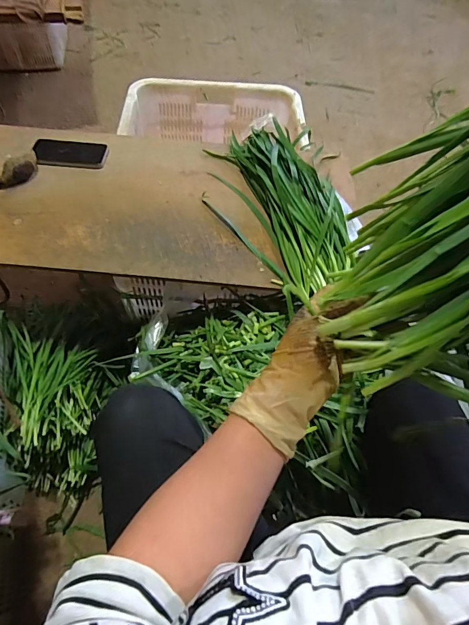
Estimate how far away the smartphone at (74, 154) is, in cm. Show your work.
Edge pixels: (32, 150), (106, 156)
True size across the line of sight ≈ 16.5 cm
Size in the image = √((106 - 32)² + (156 - 150)²) = 74 px
Focal length ≈ 380 px
Depth = focal length · true size / size in the image = 380 · 16.5 / 74 = 84.7 cm
